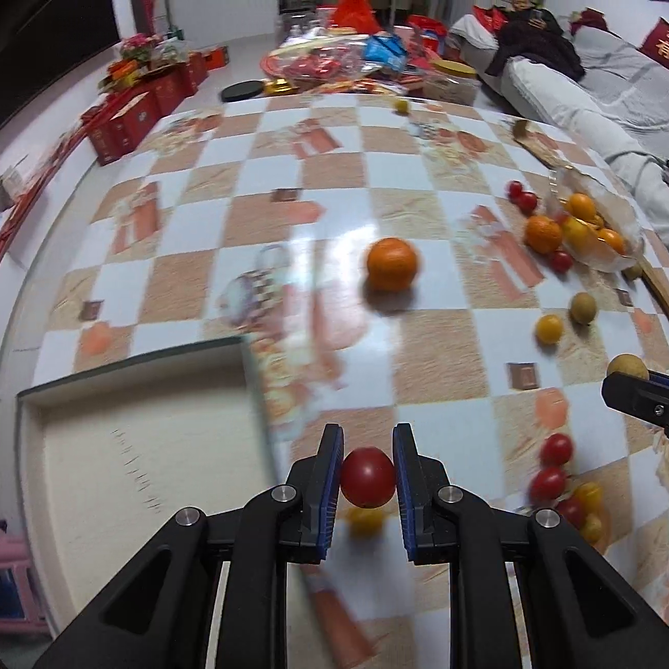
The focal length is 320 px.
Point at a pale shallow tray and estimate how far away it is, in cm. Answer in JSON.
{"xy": [134, 453], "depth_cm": 15.6}
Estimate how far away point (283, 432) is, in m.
0.179
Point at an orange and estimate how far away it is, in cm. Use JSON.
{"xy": [391, 264], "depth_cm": 19.6}
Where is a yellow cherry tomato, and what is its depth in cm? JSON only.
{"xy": [549, 328], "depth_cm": 20.3}
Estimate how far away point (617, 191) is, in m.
0.322
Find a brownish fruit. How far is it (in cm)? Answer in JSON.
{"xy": [582, 307], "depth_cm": 21.1}
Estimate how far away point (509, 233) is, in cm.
25.7
